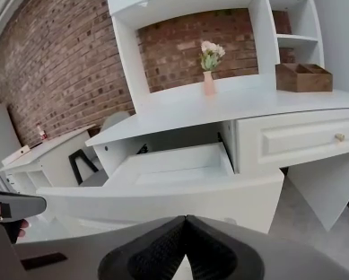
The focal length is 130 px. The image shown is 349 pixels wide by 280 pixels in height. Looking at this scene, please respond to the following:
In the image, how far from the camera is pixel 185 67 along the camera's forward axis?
83.8 cm

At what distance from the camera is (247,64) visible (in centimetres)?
76.1

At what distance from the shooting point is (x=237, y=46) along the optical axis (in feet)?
2.39

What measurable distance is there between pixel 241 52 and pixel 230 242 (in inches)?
39.74

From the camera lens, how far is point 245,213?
0.399 ft

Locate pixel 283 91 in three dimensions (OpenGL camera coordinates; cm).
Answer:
(46.0, 21.7, -46.0)

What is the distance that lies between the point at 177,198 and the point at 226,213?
5.6 cm

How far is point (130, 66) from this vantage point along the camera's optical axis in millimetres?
649

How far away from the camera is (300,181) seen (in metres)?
0.77

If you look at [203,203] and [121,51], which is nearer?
[203,203]

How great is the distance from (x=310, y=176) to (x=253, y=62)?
870 millimetres

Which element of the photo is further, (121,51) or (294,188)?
(294,188)

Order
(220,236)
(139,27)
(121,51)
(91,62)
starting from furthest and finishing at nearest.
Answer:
(91,62) → (139,27) → (121,51) → (220,236)

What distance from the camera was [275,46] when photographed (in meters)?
0.46

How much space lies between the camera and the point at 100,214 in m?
0.16

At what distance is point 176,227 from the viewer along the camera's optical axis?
8.8 centimetres

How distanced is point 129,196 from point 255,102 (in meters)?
0.38

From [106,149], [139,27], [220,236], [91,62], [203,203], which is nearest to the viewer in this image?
[220,236]

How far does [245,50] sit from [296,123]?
2.464 feet

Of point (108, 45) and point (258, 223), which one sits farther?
point (108, 45)

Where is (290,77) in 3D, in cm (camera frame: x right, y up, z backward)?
(44.1, 25.2, -39.8)

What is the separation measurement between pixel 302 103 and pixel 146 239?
0.41 meters

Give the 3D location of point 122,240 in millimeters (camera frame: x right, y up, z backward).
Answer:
(-31, -57, -65)
